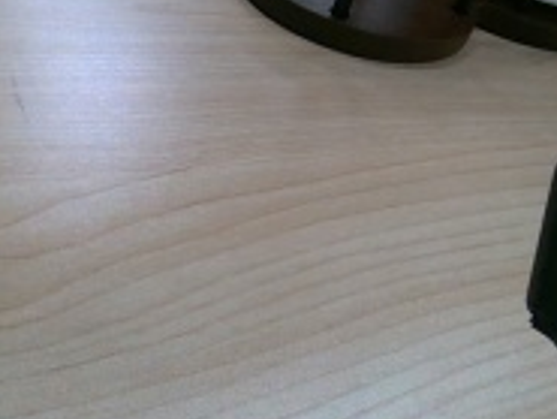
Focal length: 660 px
Query: Need depth of the surface at column 474, row 248 from the camera. Roughly is fine.
Result: Approximately 20 centimeters
Query: What's the as-the-crow-flies distance from the surface at column 61, row 324 to the surface at column 332, row 179? Roughly is fine.
Result: Approximately 10 centimeters
Query: Need depth of the surface at column 52, row 164 from the camera. Roughly is fine.
Result: Approximately 17 centimeters
